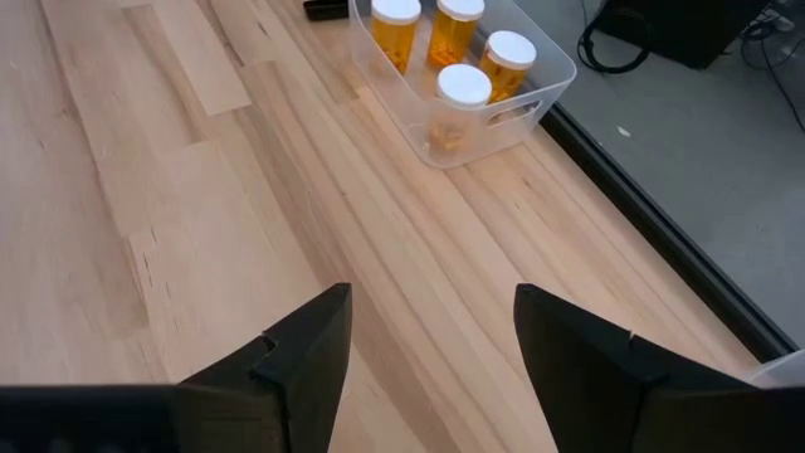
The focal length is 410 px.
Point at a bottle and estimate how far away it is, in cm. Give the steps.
Pixel: (510, 52)
Endpoints: (483, 56), (523, 78)
Size in the image = √((523 - 483)² + (78 - 56)²) = 46 px
Actual size ≈ 4.1 cm
Distance = focal length · actual size / size in the image = 410 · 4.1 / 46 = 36.5 cm
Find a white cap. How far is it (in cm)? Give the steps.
Pixel: (466, 86)
Endpoints: (438, 86), (491, 86)
Size in the image = 491 - 438 = 53 px
Actual size ≈ 4.3 cm
Distance = focal length · actual size / size in the image = 410 · 4.3 / 53 = 33.3 cm
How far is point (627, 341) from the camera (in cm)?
7.2
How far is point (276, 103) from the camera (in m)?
0.380
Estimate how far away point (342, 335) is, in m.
0.091
